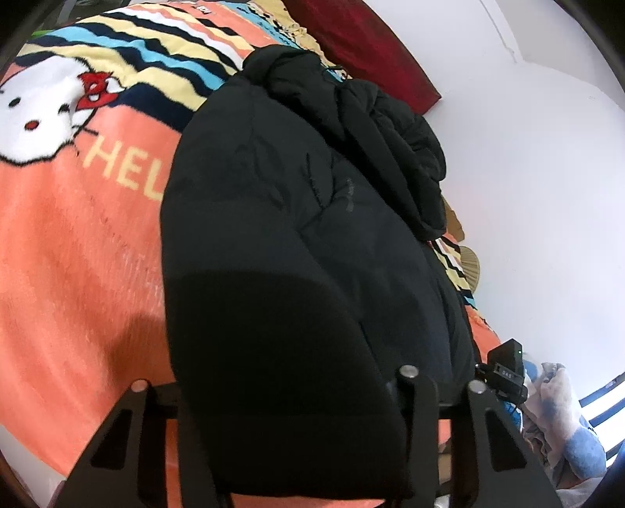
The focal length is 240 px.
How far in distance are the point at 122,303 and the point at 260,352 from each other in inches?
3.18

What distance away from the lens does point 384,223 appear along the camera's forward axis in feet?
0.64

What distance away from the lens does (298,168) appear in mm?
159

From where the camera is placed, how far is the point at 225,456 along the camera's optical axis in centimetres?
3.7

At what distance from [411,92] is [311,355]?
80.55 inches

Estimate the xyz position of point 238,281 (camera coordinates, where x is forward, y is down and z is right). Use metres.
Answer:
(0.076, 0.006, -0.023)

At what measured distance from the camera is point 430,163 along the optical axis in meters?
0.28

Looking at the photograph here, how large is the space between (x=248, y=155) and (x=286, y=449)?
0.14 m

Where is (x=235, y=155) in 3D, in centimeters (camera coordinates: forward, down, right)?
(12.6, -6.3, -4.4)

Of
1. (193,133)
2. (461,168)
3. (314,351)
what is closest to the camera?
(314,351)

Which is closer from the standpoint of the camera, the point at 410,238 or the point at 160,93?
the point at 160,93

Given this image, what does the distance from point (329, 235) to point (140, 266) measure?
0.11m

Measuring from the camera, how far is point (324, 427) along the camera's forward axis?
4.6cm

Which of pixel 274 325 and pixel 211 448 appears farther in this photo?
pixel 274 325

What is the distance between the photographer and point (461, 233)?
1.07m

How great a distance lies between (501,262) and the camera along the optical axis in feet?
2.82

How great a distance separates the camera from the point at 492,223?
3.111 feet
